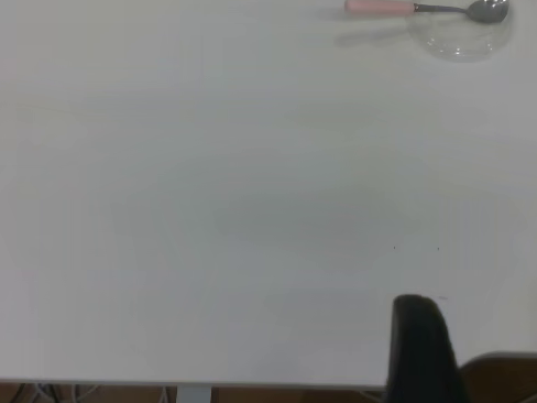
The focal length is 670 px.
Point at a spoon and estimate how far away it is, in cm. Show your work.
Location: (488, 10)
Endpoints: (346, 10), (507, 10)
Size in the image = 507 − 346 = 161 px
Real size ≈ 14.0 cm
Depth = focal length × real size ÷ size in the image = 670 × 14.0 ÷ 161 = 58.3 cm
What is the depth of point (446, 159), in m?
0.521
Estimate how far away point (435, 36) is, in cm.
57.1
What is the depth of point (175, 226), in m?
0.496
